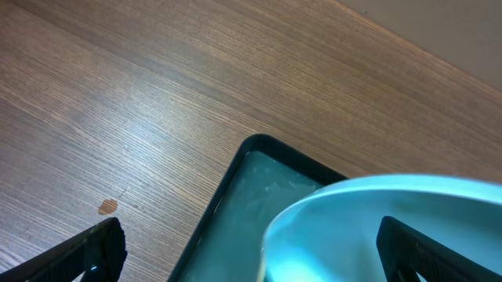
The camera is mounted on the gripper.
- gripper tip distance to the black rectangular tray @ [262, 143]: 0.201 m
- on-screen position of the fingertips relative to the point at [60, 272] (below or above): above
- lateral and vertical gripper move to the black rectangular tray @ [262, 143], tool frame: 0.013 m to the right and 0.059 m down
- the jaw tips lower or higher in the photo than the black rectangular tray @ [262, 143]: lower
